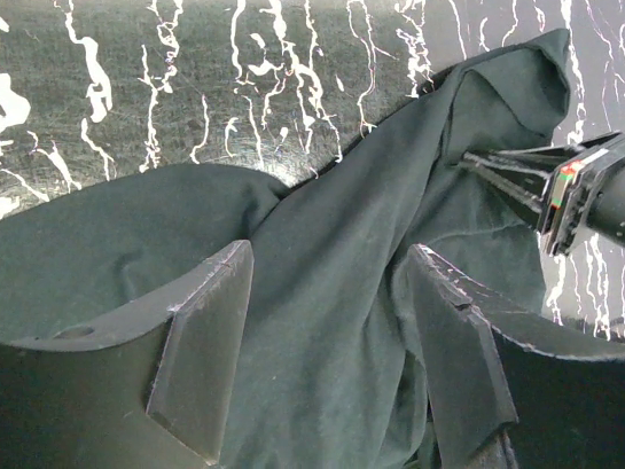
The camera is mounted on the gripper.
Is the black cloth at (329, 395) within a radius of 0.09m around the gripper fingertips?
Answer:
no
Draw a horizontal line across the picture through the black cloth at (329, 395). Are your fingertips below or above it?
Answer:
above
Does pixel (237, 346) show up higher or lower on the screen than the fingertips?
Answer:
lower
